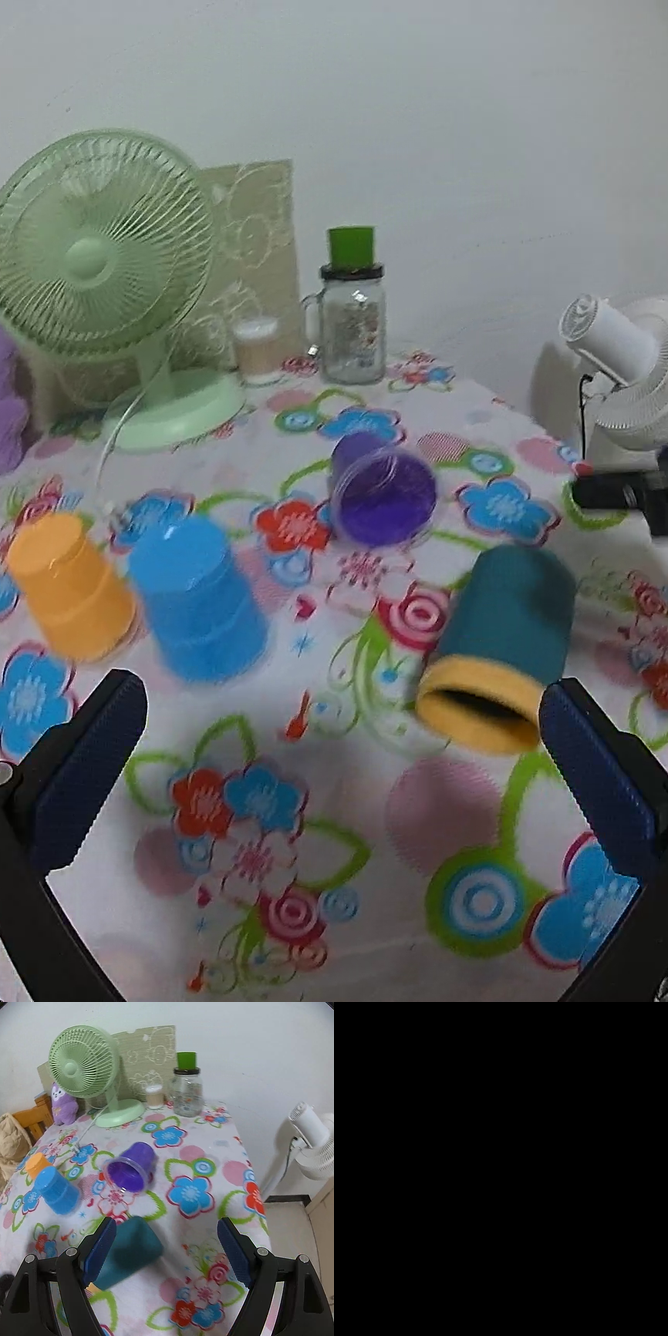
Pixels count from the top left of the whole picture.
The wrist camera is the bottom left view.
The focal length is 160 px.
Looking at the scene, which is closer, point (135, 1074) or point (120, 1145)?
point (120, 1145)

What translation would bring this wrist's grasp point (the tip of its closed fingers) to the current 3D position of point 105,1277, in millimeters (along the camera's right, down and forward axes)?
(-70, 76, 8)

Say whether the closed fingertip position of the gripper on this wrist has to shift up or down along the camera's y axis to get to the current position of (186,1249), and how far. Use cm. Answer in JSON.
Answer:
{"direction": "down", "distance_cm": 6.6}

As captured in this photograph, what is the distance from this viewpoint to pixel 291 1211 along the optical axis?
89.3 centimetres

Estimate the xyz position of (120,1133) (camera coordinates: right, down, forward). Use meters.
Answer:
(-0.125, -0.094, 0.406)

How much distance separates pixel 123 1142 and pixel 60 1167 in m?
0.182

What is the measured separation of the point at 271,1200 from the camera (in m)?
0.953

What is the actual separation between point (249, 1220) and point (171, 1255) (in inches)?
5.12

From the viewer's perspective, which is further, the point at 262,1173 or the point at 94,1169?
the point at 262,1173

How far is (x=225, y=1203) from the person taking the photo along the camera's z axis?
0.786 ft

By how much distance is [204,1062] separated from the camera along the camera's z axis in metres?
0.427

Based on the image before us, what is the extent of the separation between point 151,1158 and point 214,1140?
6.53 inches

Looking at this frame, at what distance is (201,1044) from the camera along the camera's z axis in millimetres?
382

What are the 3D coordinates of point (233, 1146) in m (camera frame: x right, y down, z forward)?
(0.150, -0.054, 0.337)

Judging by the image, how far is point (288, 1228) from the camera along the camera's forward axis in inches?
31.83

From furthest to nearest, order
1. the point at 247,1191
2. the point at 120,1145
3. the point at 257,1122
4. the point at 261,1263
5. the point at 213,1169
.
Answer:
1. the point at 257,1122
2. the point at 120,1145
3. the point at 213,1169
4. the point at 247,1191
5. the point at 261,1263

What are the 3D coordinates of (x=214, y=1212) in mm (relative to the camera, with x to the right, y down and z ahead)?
(73, 67, 230)

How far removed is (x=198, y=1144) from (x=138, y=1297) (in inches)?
12.33

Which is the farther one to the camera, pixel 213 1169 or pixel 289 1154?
pixel 289 1154

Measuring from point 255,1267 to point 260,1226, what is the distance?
0.178 m

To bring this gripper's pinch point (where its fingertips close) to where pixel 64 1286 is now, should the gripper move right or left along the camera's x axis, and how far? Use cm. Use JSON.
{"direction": "left", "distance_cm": 4.5}

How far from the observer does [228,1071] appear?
1.432ft

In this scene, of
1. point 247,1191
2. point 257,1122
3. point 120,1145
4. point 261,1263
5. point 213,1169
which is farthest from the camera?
point 257,1122

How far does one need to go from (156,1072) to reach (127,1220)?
0.489m

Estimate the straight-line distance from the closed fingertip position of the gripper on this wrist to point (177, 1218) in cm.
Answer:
10.8

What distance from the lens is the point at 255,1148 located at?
0.650 meters

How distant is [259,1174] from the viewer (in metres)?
0.764
